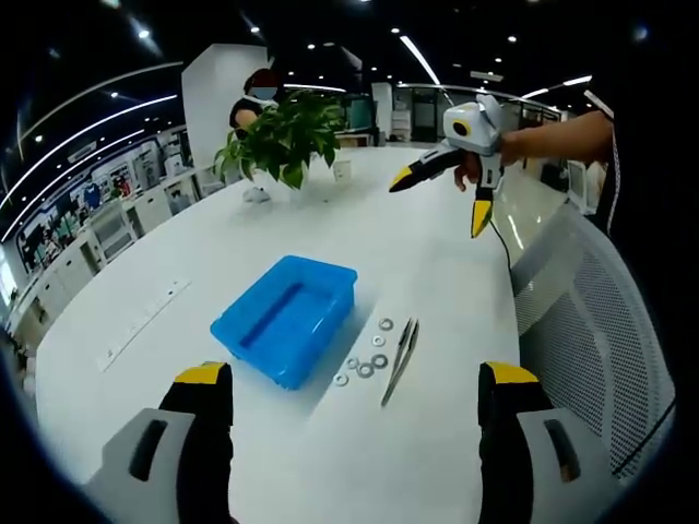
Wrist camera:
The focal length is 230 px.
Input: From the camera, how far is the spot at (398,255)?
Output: 41.1 cm
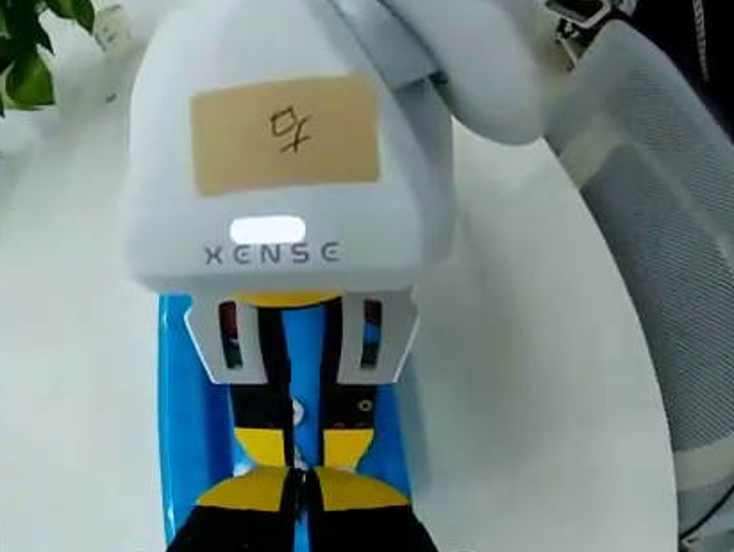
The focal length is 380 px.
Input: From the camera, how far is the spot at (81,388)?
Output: 21.1 cm
